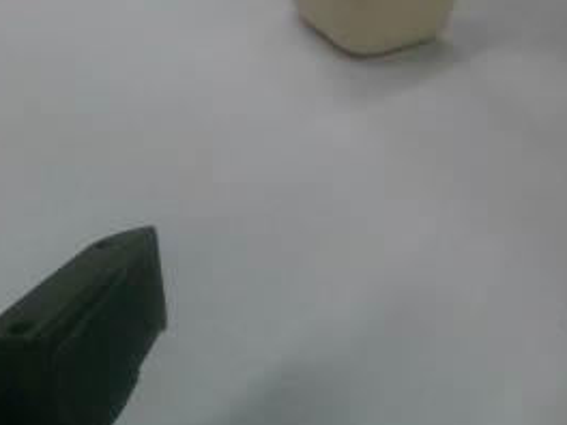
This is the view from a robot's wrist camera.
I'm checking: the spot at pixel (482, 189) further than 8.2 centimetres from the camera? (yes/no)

Yes

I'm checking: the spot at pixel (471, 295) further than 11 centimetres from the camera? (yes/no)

Yes

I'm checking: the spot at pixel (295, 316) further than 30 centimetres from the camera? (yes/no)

No

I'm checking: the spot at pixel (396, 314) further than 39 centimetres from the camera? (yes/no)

No

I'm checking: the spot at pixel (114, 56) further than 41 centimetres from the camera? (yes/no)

No

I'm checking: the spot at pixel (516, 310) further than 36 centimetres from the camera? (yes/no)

No

